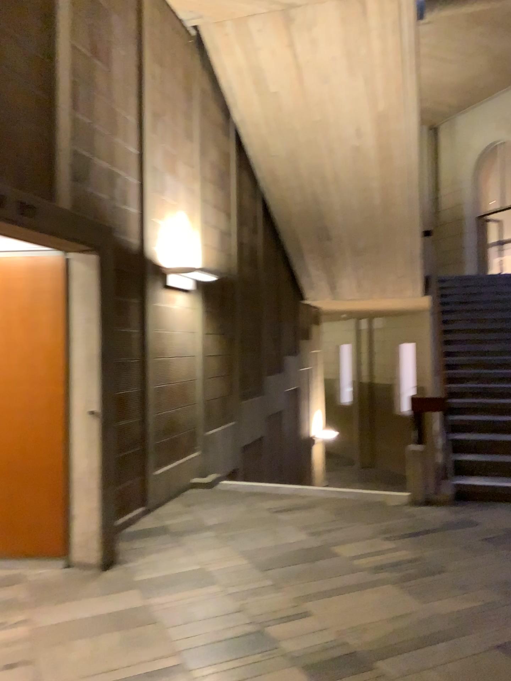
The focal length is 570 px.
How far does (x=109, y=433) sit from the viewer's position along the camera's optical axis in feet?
15.2

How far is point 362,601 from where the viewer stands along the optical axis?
3137 millimetres

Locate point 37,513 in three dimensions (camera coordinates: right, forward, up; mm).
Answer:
(-1414, 3701, -1175)

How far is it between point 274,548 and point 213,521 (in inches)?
32.1

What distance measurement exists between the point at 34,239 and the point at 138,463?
2422mm

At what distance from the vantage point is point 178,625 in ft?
9.51

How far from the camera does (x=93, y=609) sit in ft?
10.2

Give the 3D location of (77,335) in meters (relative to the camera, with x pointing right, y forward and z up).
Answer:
(-1.15, 3.68, -0.01)

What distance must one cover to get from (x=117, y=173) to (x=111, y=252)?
2.33ft

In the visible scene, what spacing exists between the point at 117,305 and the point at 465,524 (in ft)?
10.9

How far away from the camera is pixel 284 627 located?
2.85 metres

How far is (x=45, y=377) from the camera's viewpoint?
12.2ft

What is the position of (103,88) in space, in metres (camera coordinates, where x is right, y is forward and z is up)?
(-1.21, 4.57, 1.97)

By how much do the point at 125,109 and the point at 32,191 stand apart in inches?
66.0

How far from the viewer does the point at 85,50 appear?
14.1 feet

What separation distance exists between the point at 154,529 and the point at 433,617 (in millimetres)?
2297

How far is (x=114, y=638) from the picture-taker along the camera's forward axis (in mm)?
2781

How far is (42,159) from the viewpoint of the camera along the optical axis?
3762mm
